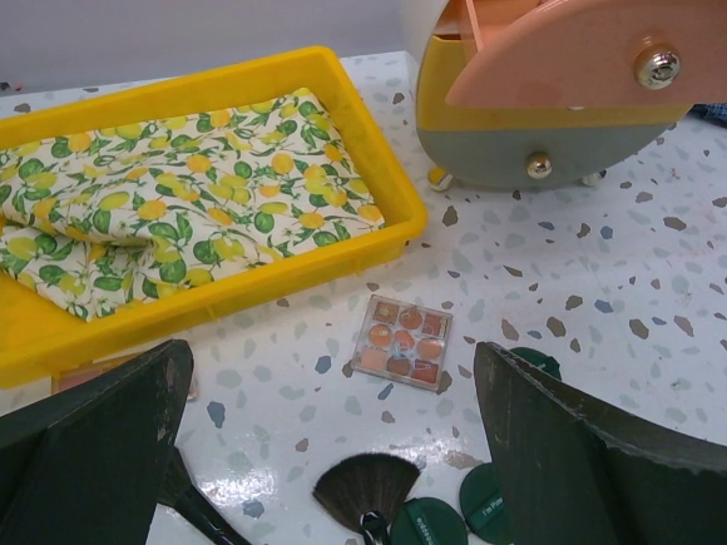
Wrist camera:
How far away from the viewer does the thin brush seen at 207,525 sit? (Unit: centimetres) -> That's 32.1 centimetres.
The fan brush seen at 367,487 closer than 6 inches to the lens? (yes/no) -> No.
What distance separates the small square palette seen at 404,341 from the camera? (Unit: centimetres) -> Maybe 39.2 centimetres.
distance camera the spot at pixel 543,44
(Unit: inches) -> The spot at pixel 543,44 sits about 10.2 inches away.
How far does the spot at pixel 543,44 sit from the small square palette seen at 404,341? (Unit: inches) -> Just about 9.0 inches.
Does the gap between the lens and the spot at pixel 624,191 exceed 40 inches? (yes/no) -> No.
